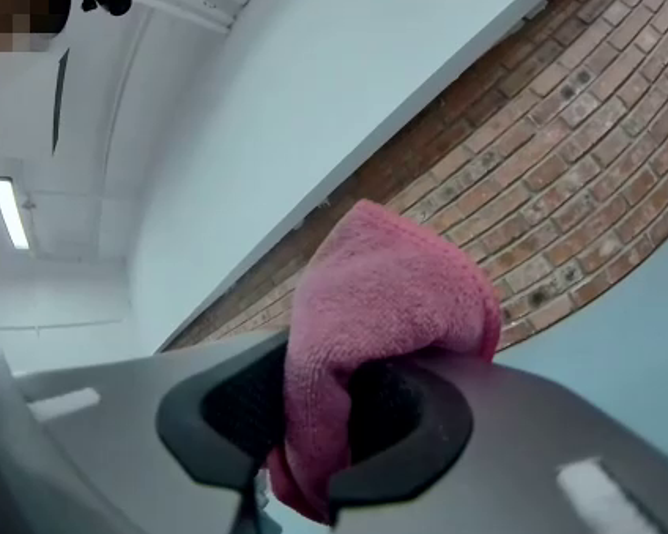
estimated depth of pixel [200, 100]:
1.2 m.
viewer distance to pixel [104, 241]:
2.8 m.
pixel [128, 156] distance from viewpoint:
1.8 m.
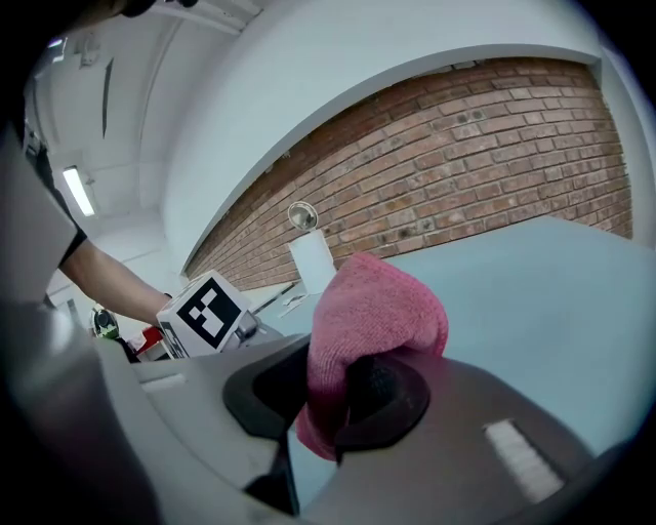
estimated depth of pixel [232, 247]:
1.3 m.
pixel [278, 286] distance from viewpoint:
1.0 m.
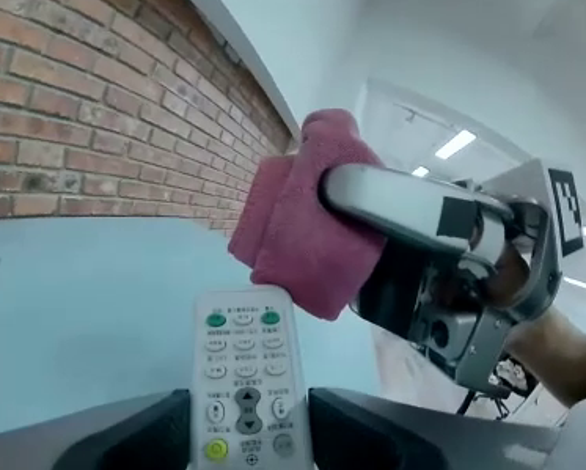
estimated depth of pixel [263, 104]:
1.2 m.
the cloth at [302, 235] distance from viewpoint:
0.1 m.
